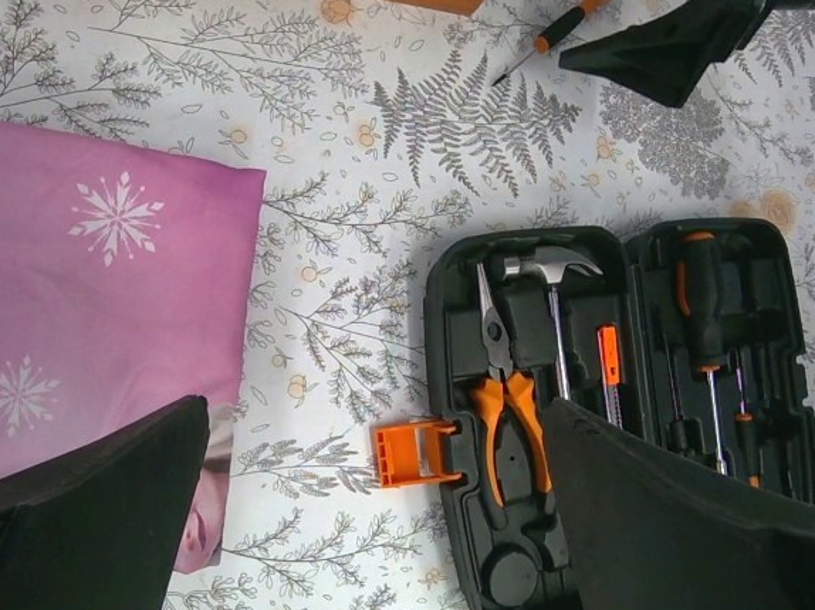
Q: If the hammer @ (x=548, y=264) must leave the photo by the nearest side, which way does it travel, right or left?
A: right
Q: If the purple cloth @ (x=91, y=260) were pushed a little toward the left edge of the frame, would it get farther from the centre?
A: yes
